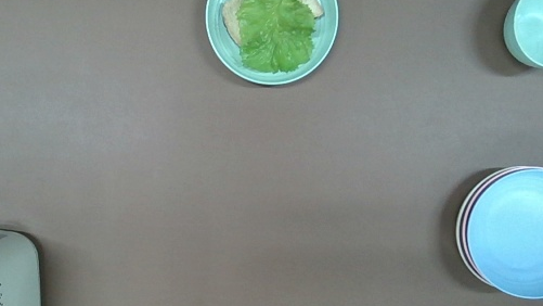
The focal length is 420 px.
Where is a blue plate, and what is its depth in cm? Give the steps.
Location: (514, 232)
Endpoints: (511, 174), (511, 294)
Apparent span = 294 - 174 = 120 px
Actual span ≈ 18.9 cm
Distance = focal length * actual span / apparent span = 420 * 18.9 / 120 = 66.1 cm
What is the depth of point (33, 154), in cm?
65.0
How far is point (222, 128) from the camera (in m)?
0.651
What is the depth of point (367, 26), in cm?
64.0
